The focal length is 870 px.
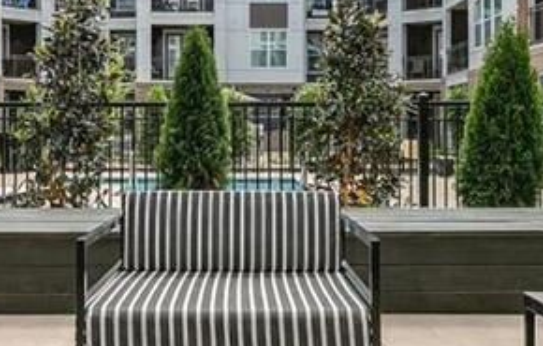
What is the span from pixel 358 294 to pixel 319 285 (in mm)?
274

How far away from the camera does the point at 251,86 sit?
1369 inches

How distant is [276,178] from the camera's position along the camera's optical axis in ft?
34.6

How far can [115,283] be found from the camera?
4240 mm

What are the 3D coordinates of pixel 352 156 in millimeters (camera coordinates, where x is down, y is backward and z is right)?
(-161, -8261, 761)

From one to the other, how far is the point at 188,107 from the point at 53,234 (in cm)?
231

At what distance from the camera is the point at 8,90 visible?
31.0 metres

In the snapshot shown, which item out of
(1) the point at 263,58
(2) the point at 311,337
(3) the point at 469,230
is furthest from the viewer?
(1) the point at 263,58

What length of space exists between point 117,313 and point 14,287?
240 cm

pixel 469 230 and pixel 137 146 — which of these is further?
pixel 137 146

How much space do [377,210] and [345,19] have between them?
2.19 m

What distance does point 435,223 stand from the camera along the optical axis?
6.21 meters

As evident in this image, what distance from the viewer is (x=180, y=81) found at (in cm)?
781

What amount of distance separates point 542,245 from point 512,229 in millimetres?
229

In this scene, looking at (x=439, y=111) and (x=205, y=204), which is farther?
(x=439, y=111)

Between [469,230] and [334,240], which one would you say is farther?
[469,230]

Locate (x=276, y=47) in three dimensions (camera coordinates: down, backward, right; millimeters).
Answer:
(-4976, -34471, 171)

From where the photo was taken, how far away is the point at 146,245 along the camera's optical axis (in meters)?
4.64

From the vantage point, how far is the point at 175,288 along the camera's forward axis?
4.12 m

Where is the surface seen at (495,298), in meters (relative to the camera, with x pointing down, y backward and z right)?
(0.85, -6.03, 1.51)

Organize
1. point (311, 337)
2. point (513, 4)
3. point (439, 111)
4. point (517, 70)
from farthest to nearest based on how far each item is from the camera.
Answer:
point (513, 4) > point (439, 111) > point (517, 70) > point (311, 337)

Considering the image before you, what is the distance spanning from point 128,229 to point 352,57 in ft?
13.5

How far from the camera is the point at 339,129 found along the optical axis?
825 centimetres
